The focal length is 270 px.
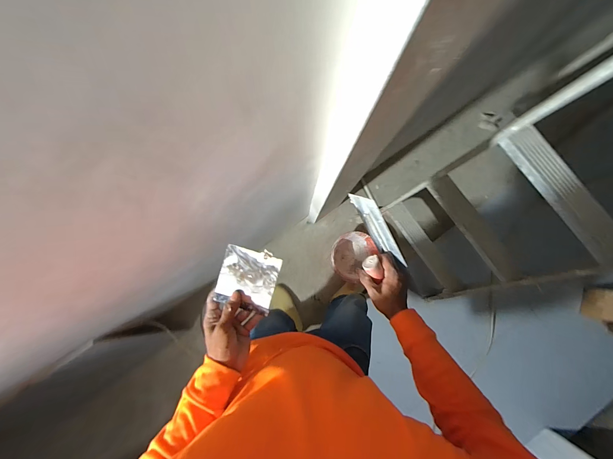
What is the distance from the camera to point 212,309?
47.1cm

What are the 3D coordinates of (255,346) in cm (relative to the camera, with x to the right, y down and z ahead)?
(-12.3, 28.1, 64.9)

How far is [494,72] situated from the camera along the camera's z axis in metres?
1.386

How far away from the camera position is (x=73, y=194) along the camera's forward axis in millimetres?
233

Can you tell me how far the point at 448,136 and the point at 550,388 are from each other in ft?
4.790

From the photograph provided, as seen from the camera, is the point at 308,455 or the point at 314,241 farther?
the point at 314,241

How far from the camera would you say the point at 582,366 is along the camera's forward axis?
1390 millimetres

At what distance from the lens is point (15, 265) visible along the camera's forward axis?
0.301 meters

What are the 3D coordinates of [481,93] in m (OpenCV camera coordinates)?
(0.964, -0.746, 1.479)

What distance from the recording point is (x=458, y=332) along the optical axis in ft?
4.973

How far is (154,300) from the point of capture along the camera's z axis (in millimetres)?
852

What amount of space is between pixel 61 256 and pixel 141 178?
0.209 m

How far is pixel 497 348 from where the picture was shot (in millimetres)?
1432

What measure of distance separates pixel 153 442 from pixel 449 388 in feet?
1.541

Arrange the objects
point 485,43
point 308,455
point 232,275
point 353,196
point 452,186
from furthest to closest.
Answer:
point 485,43
point 452,186
point 353,196
point 232,275
point 308,455

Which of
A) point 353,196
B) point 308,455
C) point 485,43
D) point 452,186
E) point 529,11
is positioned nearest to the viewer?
point 308,455

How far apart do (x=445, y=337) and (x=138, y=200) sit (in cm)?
171.1

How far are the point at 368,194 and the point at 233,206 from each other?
108.5cm

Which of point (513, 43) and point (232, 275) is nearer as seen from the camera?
point (232, 275)

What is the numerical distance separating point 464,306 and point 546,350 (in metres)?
0.441

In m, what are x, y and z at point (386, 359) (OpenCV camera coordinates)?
(0.370, 0.603, 1.244)

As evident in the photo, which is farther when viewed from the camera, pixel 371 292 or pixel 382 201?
pixel 382 201

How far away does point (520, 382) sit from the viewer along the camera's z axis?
1.428 m
